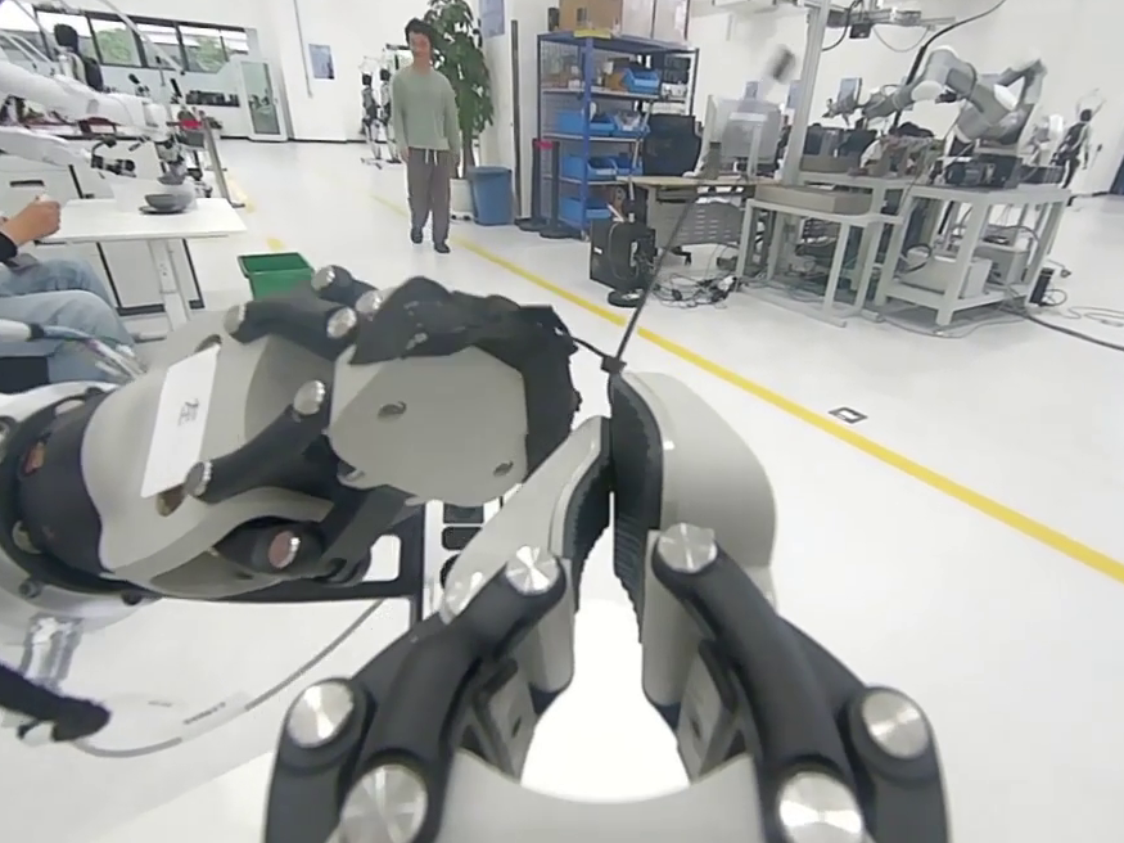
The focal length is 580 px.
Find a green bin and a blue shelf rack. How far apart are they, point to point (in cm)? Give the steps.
Green bin: at (275, 271), depth ≈ 223.3 cm
Blue shelf rack: at (609, 124), depth ≈ 452.8 cm
Gap in the image plane ≈ 217.7 cm
Depth gap = 452.8 - 223.3 = 229.5 cm
Straight-line distance = √(gap in the image plane² + depth gap²) = √(217.7² + 229.5²) = 316.3 cm
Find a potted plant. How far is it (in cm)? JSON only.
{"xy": [461, 52], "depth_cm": 475.7}
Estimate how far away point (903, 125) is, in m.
3.59
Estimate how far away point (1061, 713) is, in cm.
125.4
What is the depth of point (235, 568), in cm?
15.2
